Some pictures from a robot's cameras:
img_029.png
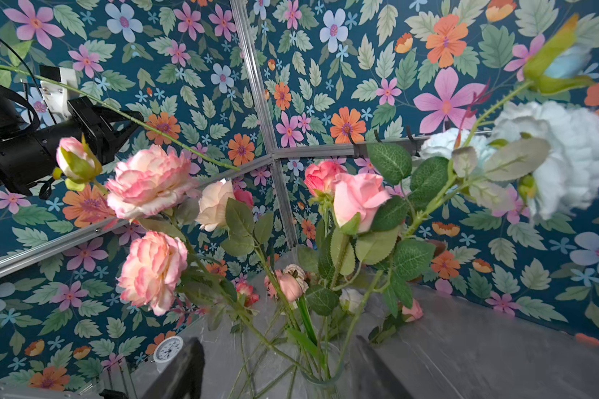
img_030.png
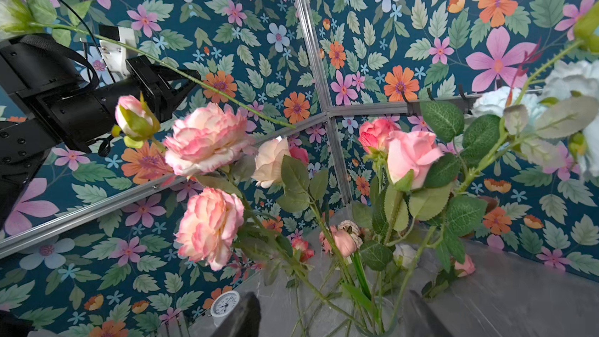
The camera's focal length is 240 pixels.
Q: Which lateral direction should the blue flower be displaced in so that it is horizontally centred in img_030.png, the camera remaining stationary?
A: right
